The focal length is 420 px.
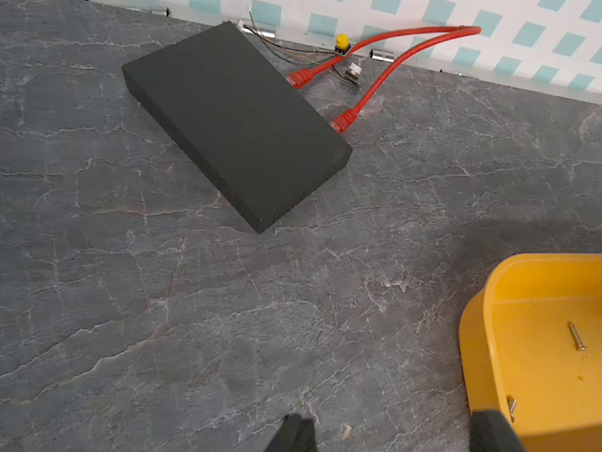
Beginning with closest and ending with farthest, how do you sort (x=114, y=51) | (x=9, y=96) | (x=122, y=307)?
(x=122, y=307) → (x=9, y=96) → (x=114, y=51)

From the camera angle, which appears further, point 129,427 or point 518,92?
point 518,92

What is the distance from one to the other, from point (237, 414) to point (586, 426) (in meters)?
0.27

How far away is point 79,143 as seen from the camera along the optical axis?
34.4 centimetres

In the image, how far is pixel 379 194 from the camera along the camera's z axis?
1.198ft

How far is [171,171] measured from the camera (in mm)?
345

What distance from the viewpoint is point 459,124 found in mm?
417

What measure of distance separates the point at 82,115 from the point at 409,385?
1.022 ft

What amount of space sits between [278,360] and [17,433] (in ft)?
0.46

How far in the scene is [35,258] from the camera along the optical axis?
12.10 inches

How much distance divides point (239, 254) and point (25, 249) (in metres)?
0.13

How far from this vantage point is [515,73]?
0.49 meters

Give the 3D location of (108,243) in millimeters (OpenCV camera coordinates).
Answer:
(-125, 10, 317)

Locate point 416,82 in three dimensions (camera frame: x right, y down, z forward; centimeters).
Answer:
(12.6, -14.6, 42.9)

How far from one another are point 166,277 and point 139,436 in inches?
3.58

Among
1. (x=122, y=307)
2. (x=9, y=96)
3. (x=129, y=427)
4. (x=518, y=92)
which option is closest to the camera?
(x=129, y=427)

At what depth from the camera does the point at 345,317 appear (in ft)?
1.04

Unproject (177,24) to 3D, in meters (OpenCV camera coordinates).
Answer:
(-0.109, -0.175, 0.407)

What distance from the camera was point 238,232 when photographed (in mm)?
333

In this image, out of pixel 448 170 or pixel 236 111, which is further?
pixel 448 170

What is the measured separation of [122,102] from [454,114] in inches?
12.16

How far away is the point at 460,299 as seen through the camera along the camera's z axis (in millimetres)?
336

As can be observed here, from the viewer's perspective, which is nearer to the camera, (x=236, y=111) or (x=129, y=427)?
(x=129, y=427)
